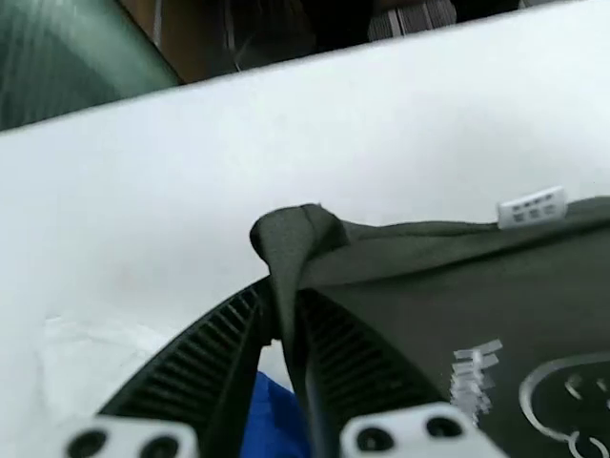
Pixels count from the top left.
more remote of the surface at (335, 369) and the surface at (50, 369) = the surface at (50, 369)
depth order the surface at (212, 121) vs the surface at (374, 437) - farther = the surface at (212, 121)
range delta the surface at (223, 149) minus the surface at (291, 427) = 0.097 metres
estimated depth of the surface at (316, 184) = 0.330 metres
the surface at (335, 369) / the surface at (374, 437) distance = 0.021 metres
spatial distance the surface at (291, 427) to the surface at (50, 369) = 0.191 metres
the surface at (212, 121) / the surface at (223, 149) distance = 0.032 metres
